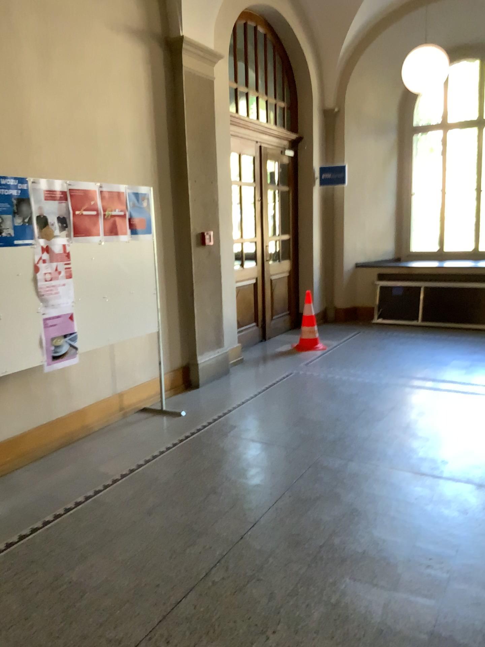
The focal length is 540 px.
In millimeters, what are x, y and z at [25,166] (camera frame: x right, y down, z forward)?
(-1474, -1019, 3688)

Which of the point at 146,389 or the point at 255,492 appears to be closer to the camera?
the point at 255,492

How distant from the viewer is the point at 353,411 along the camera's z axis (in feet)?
15.1

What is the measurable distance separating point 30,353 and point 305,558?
6.94 feet

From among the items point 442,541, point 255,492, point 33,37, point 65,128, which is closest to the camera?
point 442,541

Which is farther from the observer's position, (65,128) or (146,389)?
(146,389)

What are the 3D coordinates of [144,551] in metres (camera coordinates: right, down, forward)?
(-0.49, 1.18, 2.72)

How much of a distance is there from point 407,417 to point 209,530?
2.23m

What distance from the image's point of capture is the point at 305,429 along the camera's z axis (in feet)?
14.0

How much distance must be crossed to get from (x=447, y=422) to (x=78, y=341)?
2928 millimetres

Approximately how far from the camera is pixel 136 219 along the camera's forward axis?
4359mm

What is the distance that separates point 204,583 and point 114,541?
2.02ft

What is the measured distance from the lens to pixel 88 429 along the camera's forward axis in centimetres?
433

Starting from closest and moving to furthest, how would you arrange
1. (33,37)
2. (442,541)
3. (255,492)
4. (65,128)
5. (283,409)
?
(442,541), (255,492), (33,37), (65,128), (283,409)

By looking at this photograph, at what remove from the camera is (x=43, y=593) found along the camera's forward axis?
2.41m

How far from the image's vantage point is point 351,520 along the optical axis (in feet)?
9.64

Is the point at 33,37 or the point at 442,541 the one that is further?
the point at 33,37

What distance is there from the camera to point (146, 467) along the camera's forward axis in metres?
3.68

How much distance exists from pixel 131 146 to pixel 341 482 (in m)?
3.20

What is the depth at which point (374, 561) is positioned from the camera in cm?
258

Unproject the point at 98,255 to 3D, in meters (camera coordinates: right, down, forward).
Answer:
(-1.05, -0.45, 3.99)

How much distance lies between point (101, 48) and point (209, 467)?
3287 mm

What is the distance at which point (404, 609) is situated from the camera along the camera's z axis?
89.3 inches
